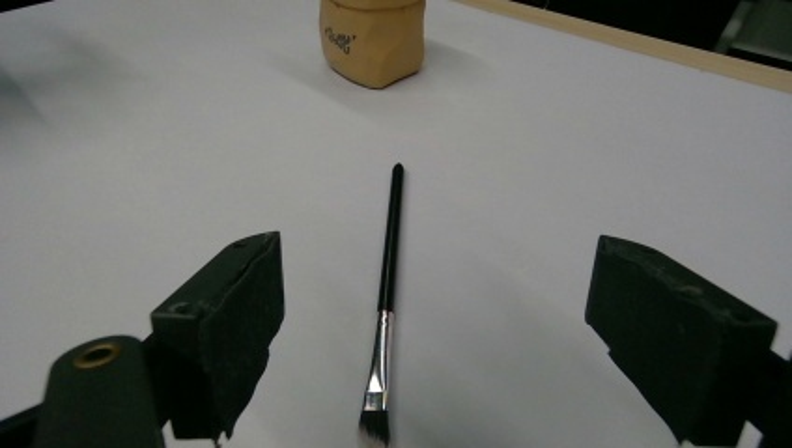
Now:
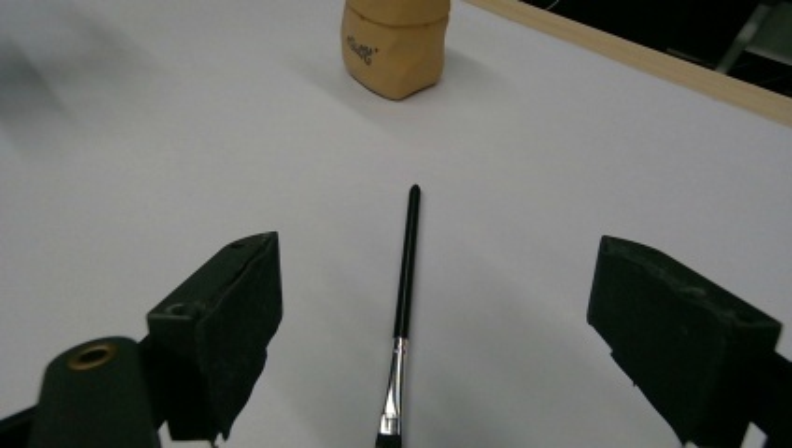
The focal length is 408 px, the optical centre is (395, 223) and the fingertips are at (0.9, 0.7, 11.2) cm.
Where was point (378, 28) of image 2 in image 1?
[353, 14]
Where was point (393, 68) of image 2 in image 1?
[371, 54]
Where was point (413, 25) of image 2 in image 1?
[389, 8]
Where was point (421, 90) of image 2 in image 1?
[403, 78]
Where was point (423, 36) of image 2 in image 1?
[399, 19]
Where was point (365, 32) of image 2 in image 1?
[341, 20]
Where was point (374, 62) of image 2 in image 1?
[353, 50]
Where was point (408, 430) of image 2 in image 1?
[394, 412]
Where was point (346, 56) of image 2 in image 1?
[326, 49]
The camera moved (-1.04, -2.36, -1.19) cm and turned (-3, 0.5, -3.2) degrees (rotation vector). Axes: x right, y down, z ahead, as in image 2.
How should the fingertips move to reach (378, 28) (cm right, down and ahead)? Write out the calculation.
In image 1: (353, 14)
Lens distortion: small
Corrected for the turn = (353, 14) rotated by (3, -0.5, 3.2) degrees = (361, -16)
Disparity in y = -16 - 28 = -44 px
Pixels from centre = -16 - 223 = -239 px
Depth = (focal length * move down - pixels from centre * move ahead) / disparity = (408 * (-2.36) - (-239) * (-1.19)) / (-44) = (-962.88 - 284.41) / (-44) = -1247.29 / (-44) = 28.3 cm
Right of the camera = (x - centre x) * depth / focal length = (378 - 395) * 28.3 / 408 = -1.2 cm
Down from the camera = (y - centre y) * depth / focal length = (28 - 223) * 28.3 / 408 = -13.5 cm
Offset = (right, down, depth) - fingertips = (-1.2, -13.5, 28.3) - (0.9, 0.7, 11.2) = (-2.1, -14.2, 17.1) cm
Is that point where the fingertips would close? no
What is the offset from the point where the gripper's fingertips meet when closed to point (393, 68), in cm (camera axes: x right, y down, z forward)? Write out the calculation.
In image 1: (371, 54)
Lens distortion: small
Corrected for the turn = (371, 54) rotated by (3, -0.5, 3.2) degrees = (377, 27)
Disparity in y = 27 - 68 = -41 px
Pixels from centre = 27 - 223 = -196 px
Depth = (focal length * move down - pixels from centre * move ahead) / disparity = (408 * (-2.36) - (-196) * (-1.19)) / (-41) = (-962.88 - 233.24) / (-41) = -1196.12 / (-41) = 29.2 cm
Right of the camera ≈ -0.2 cm
Down from the camera ≈ -11.3 cm
Offset = (right, down, depth) - fingertips = (-0.2, -11.3, 29.2) - (0.9, 0.7, 11.2) = (-1.1, -12.0, 18.0) cm
Is that point where the fingertips would close? no
